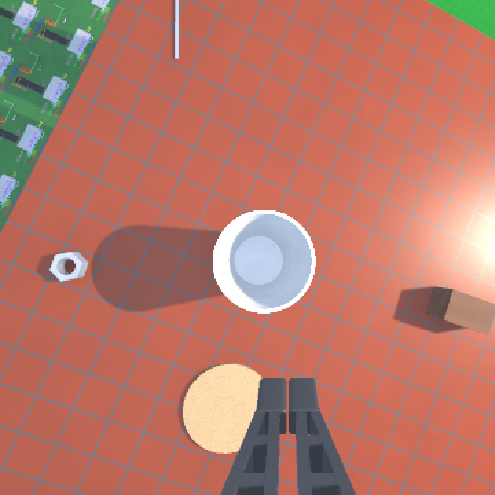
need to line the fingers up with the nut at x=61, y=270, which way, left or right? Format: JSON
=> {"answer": "left"}
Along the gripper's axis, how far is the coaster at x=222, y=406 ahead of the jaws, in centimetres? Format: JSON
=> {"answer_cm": 16.8}
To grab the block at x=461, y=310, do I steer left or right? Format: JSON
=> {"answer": "right"}
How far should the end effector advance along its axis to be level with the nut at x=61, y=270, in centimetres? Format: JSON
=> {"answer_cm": 19.2}
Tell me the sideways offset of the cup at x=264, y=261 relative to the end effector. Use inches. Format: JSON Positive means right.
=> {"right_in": -1.0}
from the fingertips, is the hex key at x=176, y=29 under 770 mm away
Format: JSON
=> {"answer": true}
